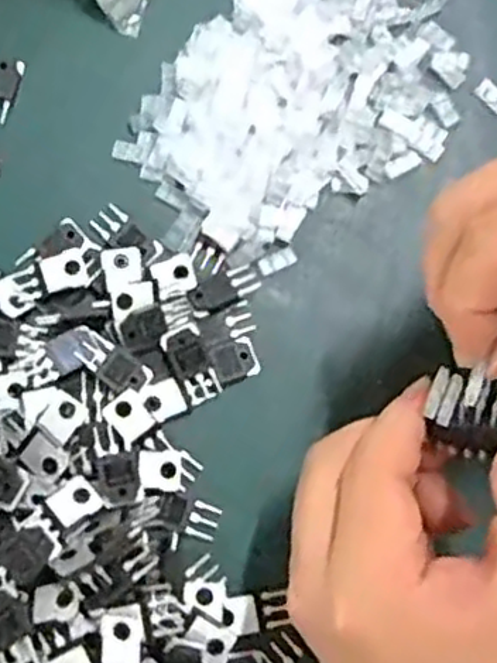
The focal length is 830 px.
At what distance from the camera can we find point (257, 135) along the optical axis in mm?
353

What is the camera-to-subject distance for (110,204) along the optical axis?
0.350 metres

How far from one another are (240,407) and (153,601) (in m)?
0.083

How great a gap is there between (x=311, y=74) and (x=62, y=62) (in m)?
0.109

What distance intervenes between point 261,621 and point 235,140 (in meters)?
0.193

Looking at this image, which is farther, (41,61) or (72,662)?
(41,61)

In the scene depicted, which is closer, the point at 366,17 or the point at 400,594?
the point at 400,594

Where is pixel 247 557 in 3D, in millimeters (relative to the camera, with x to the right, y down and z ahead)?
(-1, 89, 325)

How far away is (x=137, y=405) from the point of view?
324 millimetres

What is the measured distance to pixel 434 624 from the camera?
0.250 m

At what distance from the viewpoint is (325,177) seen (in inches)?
14.19

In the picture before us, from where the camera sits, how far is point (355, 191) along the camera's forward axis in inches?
14.32

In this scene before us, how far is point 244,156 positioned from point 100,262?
0.244 ft

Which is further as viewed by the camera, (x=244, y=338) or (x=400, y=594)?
(x=244, y=338)

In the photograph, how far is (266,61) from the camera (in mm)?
361

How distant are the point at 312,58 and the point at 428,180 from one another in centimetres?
7.2

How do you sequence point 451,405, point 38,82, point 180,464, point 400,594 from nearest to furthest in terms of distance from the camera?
1. point 400,594
2. point 451,405
3. point 180,464
4. point 38,82

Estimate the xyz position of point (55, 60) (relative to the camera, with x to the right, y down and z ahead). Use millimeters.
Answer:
(-86, -119, 364)

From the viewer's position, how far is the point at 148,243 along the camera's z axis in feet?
1.135

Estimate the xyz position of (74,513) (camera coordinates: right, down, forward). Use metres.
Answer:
(-0.065, 0.068, 0.302)

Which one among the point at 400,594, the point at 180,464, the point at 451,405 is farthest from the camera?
the point at 180,464

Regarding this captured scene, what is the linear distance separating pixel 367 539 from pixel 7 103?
0.238 m

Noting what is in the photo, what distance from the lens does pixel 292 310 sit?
350 millimetres
